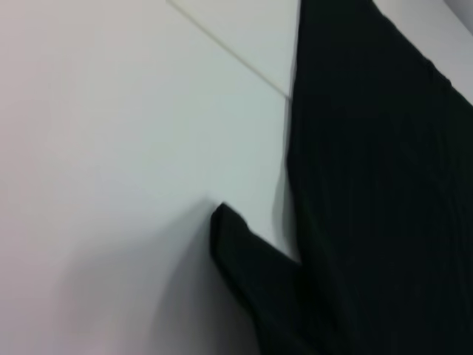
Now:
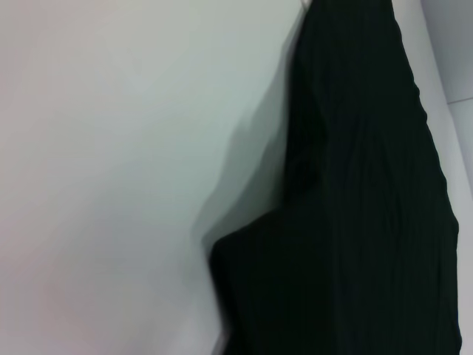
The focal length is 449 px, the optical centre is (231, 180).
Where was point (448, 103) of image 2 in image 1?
out of view
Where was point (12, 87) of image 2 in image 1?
[124, 338]
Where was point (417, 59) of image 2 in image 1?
[426, 29]
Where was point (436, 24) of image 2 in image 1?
out of view
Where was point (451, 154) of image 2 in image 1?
out of view
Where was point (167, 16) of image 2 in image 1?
[191, 210]
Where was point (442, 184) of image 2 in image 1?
out of view
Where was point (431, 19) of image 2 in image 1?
out of view
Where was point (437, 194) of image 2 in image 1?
out of view
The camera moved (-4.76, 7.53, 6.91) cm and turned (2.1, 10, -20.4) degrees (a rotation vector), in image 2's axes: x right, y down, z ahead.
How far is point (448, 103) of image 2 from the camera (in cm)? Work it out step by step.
In image 1: out of view, so can't triangulate
Depth by eye ≈ 91.6 cm
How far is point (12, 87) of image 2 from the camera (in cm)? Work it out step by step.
In image 1: (124, 338)
Lens distortion: small
Without the rotation = (124, 338) rotated by (-2.1, -10, 20.4) degrees = (-21, 302)
Disparity in y = 302 − 87 = 215 px
Pixels from centre = 302 − 180 = 122 px
Depth = (focal length × move down − pixels from centre × move ahead) ÷ disparity = (449 × 7.53 − 122 × 6.91) ÷ 215 = (3380.97 − 843.02) ÷ 215 = 2537.95 ÷ 215 = 11.8 cm
